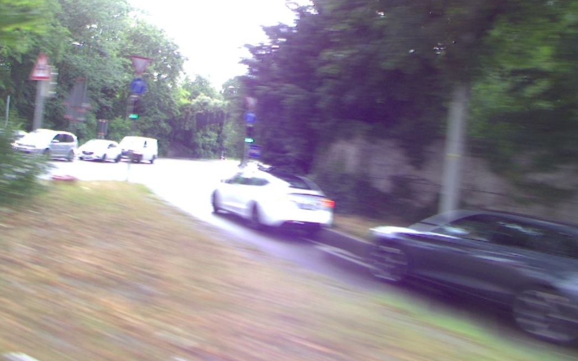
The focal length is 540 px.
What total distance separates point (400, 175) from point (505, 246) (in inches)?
410

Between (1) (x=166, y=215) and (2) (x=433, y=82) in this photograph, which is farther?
(2) (x=433, y=82)

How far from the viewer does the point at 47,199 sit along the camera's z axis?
10.8m

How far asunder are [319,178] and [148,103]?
2130 inches

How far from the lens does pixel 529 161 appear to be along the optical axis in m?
14.5

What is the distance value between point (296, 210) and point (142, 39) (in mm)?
65758

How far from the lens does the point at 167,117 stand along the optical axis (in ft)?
228

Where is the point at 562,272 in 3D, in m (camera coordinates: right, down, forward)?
(3.25, 1.06, 6.80)

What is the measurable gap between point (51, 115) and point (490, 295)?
183 ft

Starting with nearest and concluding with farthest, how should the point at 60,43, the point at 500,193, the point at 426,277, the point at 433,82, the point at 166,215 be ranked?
the point at 426,277, the point at 166,215, the point at 500,193, the point at 433,82, the point at 60,43

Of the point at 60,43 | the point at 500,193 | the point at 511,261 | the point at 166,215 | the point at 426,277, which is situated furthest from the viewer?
the point at 60,43

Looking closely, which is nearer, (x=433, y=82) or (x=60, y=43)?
(x=433, y=82)

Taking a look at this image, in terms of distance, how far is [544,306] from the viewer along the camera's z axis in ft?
22.6

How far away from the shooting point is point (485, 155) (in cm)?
1577

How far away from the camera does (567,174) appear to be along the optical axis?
14.4 m

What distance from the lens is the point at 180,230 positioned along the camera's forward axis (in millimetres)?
9544

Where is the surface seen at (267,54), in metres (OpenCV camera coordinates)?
(-0.87, -4.89, 21.63)

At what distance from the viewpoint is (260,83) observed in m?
20.6

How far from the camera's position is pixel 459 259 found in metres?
7.87

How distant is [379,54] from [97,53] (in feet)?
184

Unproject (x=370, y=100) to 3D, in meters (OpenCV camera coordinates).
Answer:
(2.71, -2.61, 18.39)

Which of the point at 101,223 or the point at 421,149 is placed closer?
the point at 101,223

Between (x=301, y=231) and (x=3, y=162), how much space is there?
738 centimetres
